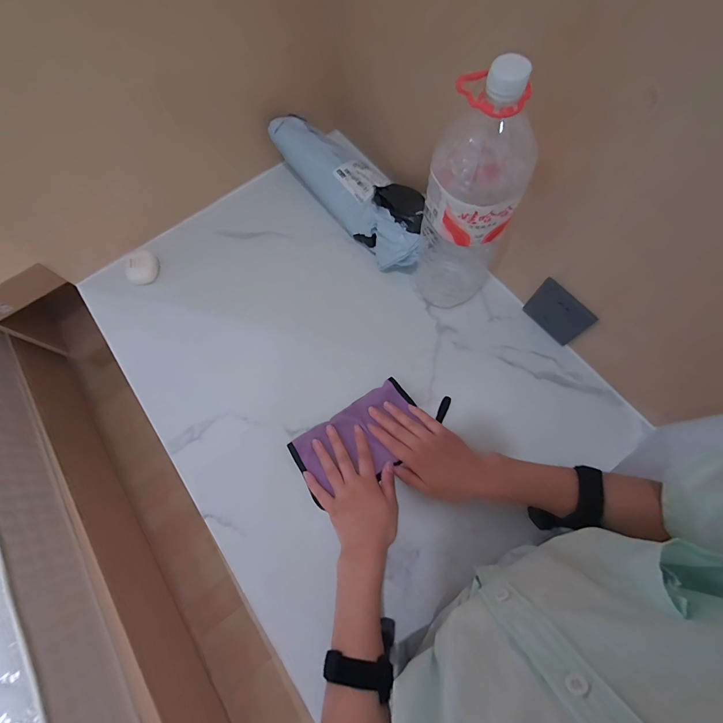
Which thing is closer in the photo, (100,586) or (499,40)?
(499,40)

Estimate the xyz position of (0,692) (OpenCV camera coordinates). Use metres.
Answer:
(-0.790, 0.726, 0.754)

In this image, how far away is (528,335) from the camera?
0.547m

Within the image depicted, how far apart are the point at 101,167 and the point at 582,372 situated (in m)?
0.795

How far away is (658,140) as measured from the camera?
27.5cm

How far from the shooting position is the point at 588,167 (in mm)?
347

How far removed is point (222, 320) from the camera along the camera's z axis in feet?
1.963

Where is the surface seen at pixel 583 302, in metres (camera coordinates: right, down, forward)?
(0.296, -0.078, 0.458)

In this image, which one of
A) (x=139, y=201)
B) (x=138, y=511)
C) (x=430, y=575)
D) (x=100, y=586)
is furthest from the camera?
(x=138, y=511)

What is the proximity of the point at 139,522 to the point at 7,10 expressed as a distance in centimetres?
134.2

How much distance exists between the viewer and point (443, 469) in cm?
45.5

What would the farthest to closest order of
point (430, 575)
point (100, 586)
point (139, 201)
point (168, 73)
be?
point (100, 586)
point (139, 201)
point (168, 73)
point (430, 575)

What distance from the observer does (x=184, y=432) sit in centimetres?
51.7

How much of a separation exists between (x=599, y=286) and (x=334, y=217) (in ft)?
1.378

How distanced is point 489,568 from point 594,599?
0.162 metres

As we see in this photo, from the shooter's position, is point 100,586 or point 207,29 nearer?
point 207,29

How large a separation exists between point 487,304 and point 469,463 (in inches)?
10.47

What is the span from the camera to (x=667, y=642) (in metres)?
0.207

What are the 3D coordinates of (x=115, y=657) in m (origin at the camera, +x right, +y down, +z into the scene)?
(-0.676, 0.814, 0.946)

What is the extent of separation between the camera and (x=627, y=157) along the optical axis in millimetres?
308

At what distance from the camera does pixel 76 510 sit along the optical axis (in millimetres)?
1074

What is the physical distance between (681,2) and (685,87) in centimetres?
4.8
